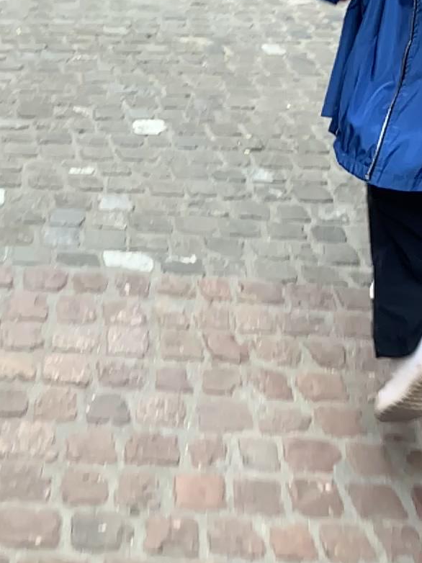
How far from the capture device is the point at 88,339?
7.76 feet

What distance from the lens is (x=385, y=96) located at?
1932 mm

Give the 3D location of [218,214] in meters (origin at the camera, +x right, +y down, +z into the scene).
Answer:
(0.02, -0.17, 2.91)

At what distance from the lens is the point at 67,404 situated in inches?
85.3

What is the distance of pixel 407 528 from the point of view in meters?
2.02

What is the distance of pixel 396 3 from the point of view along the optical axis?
193 cm

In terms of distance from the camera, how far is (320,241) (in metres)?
2.87

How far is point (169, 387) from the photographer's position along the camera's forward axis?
7.41 feet

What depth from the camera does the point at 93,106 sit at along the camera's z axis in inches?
133

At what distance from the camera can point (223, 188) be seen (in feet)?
9.94

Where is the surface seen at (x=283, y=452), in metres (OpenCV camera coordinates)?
(0.13, 0.30, 2.14)
